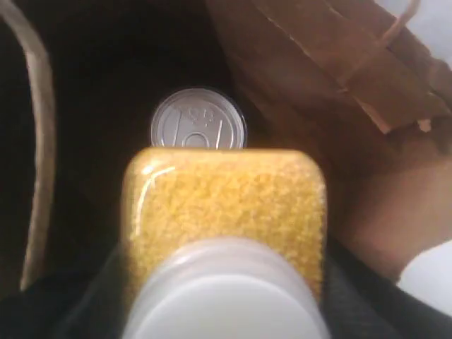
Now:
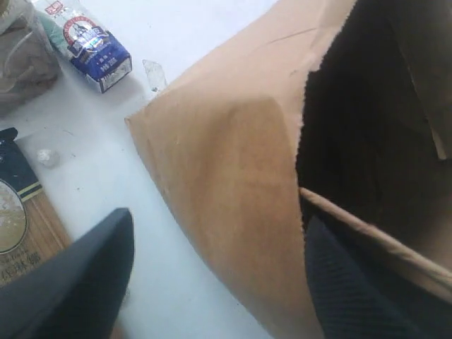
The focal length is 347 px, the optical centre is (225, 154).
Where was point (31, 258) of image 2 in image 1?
out of view
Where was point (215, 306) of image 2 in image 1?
out of view
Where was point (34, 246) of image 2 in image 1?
out of view
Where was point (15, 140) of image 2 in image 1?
out of view
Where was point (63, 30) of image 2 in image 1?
out of view
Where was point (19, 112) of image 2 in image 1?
out of view
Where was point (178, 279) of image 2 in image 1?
out of view
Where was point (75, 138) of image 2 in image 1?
out of view
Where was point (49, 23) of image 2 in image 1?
out of view
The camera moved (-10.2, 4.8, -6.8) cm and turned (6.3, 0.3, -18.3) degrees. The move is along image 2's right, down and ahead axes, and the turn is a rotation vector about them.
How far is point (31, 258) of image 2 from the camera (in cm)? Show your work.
Same point in image 1: out of view, so can't triangulate
Depth: about 32.7 cm
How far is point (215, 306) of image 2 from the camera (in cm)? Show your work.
Same point in image 1: out of view, so can't triangulate
Depth: about 37.6 cm
